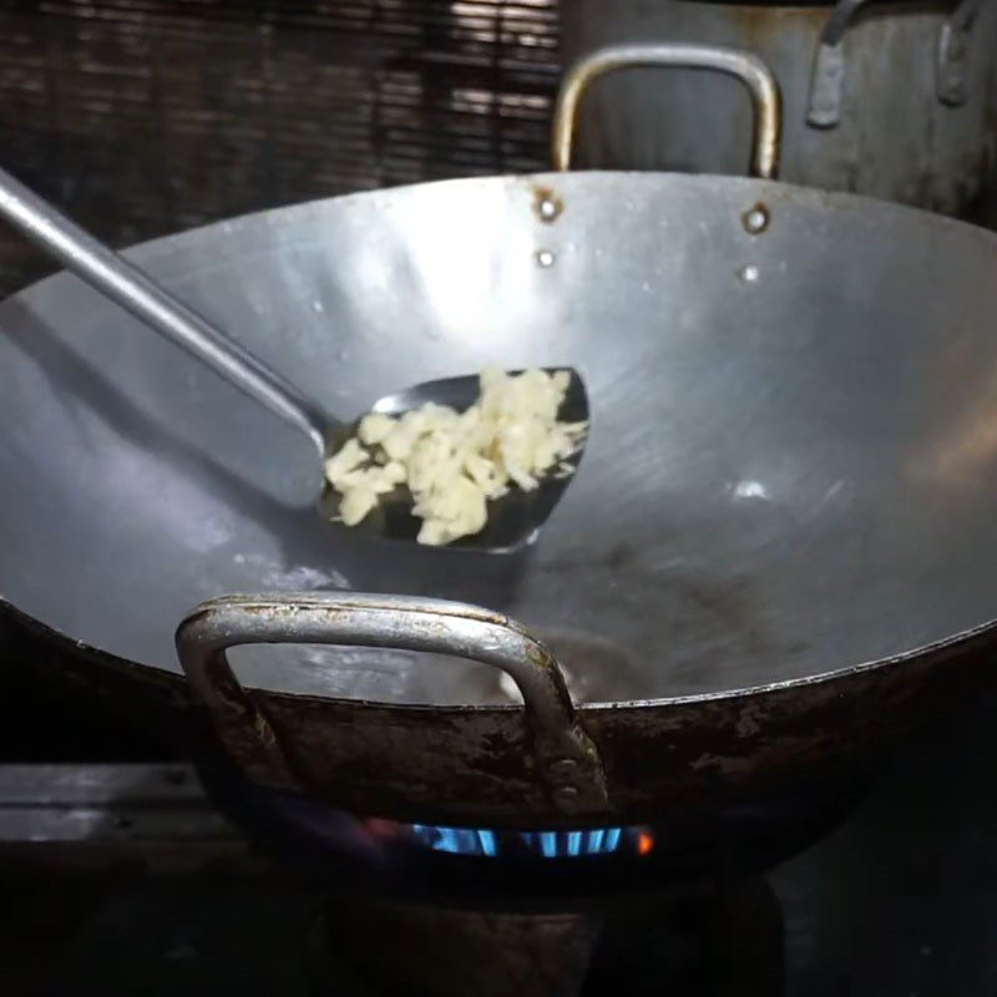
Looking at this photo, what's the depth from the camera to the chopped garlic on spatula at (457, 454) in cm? 82.2
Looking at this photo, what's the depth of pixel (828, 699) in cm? 60.6
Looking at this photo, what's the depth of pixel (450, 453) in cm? 82.1
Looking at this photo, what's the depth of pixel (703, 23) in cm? 97.6
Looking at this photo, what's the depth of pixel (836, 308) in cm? 85.5
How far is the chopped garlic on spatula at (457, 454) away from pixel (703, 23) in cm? 26.9
